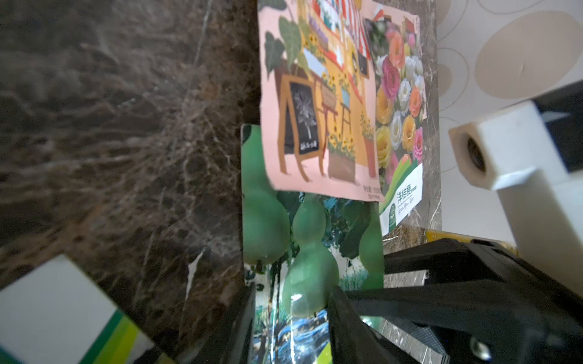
Operator: What is the fingertip distance to the green gourd seed packet at x=310, y=226 in meters? Roughly is fine. Just the number.
Robot: 0.03
Operator: fingertips to the orange-pink shop-print packet at x=315, y=109, full move in tool frame pls
(in meters) Roughly is fine.
Robot: 0.01 to the right, then 0.07 up, then 0.04 forward
